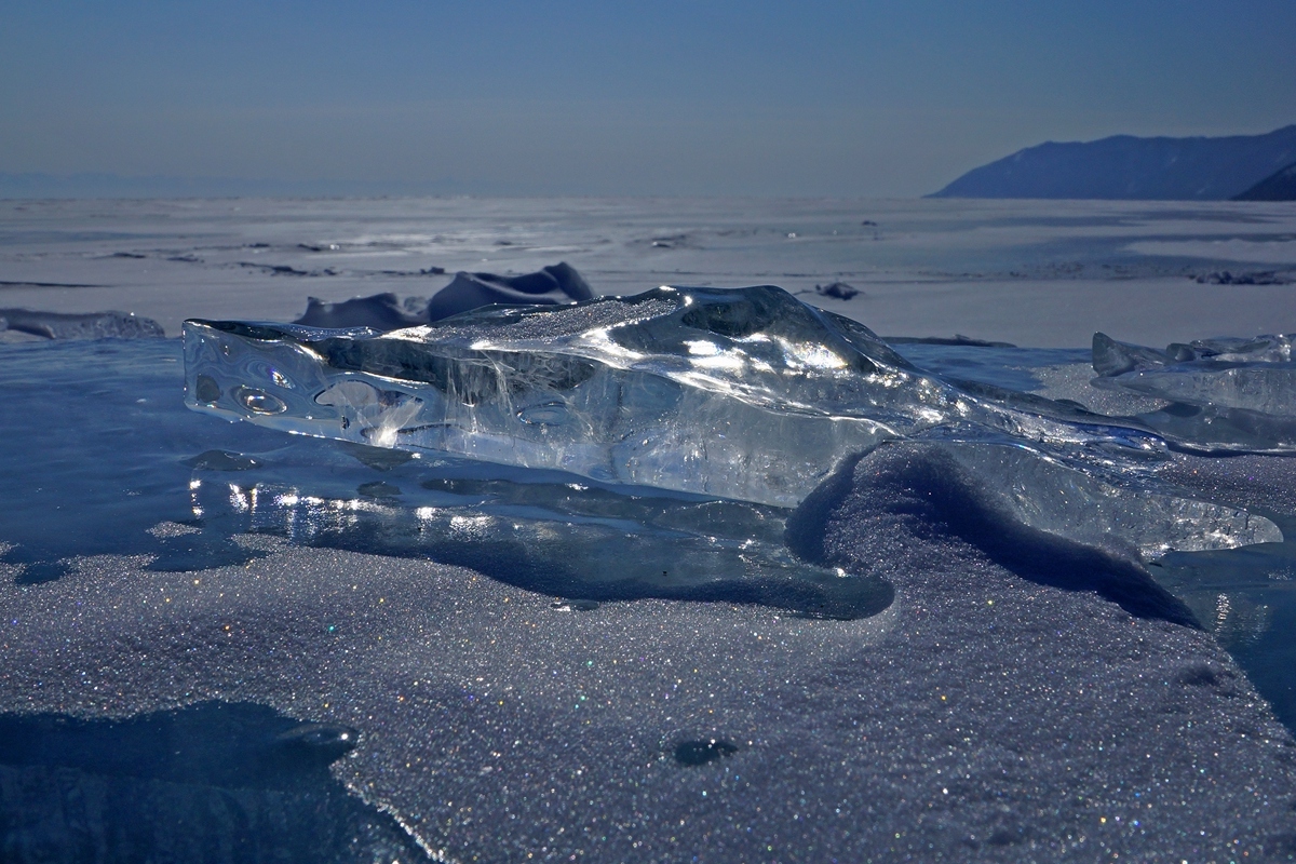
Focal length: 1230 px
(1) If you measured the ice shard located at <699, 410> with a tape, what would you get along its longest side? Tell me briefly.
Solution: About 0.850 m, I think.
(2) From where this photo was taken, how far away is the ice shard located at <699, 410>? Tell me briefly.
Solution: The camera is 0.901 m from the ice shard located at <699, 410>.
